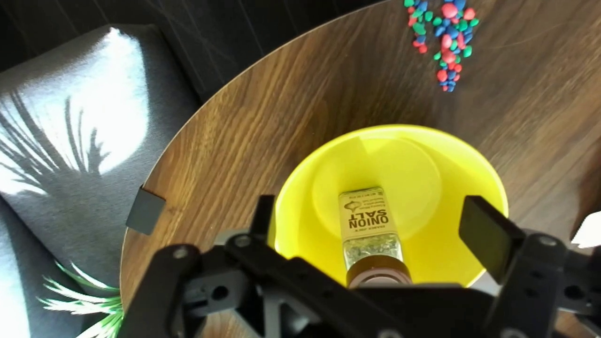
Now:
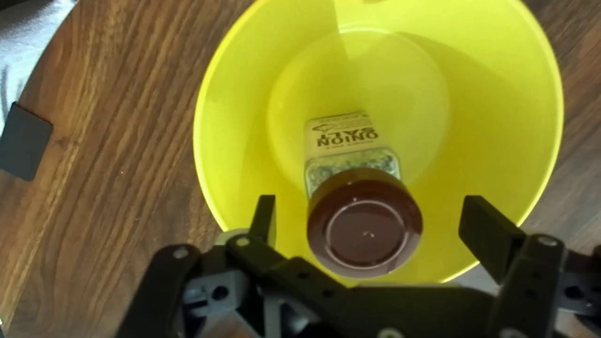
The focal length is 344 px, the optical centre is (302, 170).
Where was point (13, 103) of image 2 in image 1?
[140, 188]
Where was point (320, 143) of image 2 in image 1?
[351, 225]
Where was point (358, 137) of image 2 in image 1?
[375, 220]
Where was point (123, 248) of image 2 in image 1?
hidden
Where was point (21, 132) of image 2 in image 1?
[145, 205]
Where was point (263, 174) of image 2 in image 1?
[311, 231]
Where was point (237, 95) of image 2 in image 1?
[295, 192]
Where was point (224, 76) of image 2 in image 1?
[290, 190]
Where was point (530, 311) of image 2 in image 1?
on the gripper
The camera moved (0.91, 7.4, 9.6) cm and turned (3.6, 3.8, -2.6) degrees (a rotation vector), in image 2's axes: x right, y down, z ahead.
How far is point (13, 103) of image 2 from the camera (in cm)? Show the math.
In image 1: (140, 188)
Lens distortion: small
With the camera's turn undone = (140, 188) rotated by (-3.6, -3.8, 2.6) degrees = (109, 203)
Shift in y = 203 - 103 = 100 px
Pixels from centre = 203 - 170 = 33 px
Depth = (focal length * move down - pixels from centre * move ahead) / shift = (344 * 7.4 - 33 * 9.6) / 100 = (2545.6 - 316.8) / 100 = 2228.8 / 100 = 22.3 cm
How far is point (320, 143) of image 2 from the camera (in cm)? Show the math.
In image 1: (351, 225)
Lens distortion: small
With the camera's turn undone = (351, 225) rotated by (-3.6, -3.8, 2.6) degrees = (325, 249)
Shift in y = 249 - 143 = 106 px
Pixels from centre = 249 - 170 = 79 px
Depth = (focal length * move down - pixels from centre * move ahead) / shift = (344 * 7.4 - 79 * 9.6) / 106 = (2545.6 - 758.4) / 106 = 1787.2 / 106 = 16.9 cm
